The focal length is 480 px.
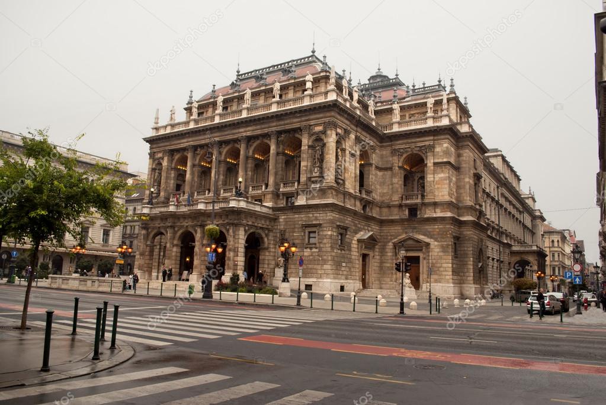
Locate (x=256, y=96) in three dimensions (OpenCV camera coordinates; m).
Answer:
(-5.39, -12.21, 55.41)

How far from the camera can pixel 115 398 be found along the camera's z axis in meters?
7.12

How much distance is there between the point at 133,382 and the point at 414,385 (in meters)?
4.87

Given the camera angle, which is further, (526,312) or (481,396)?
(526,312)

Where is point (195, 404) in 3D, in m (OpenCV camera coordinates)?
(-1.55, 2.91, 6.91)

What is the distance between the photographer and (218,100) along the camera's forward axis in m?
53.7

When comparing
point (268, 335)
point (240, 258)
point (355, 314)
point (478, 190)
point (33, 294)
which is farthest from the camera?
point (478, 190)

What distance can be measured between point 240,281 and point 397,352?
2950 centimetres

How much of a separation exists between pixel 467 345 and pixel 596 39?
31.3 meters

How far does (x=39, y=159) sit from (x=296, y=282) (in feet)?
102

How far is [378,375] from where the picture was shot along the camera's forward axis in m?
9.34

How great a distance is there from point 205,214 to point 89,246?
40559 mm

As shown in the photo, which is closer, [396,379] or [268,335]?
[396,379]

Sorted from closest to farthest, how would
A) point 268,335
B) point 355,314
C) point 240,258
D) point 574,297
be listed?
point 268,335
point 355,314
point 240,258
point 574,297

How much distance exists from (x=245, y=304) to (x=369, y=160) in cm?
2544

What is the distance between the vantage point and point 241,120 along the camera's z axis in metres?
49.8

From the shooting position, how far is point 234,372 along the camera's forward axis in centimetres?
929

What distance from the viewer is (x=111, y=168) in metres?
15.5

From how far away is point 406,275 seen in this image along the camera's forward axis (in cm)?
4509

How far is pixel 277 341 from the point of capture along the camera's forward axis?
13.7 m

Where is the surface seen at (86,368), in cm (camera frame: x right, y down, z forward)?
(-401, 309, 892)

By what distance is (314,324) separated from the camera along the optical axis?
18.8 m
